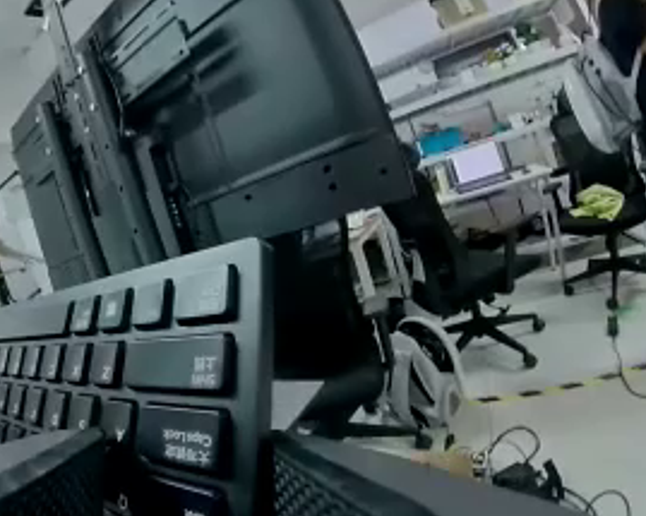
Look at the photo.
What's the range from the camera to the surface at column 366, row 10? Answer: about 3.09 metres
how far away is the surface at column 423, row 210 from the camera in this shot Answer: about 1.64 metres
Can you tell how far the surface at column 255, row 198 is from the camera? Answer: about 0.63 metres
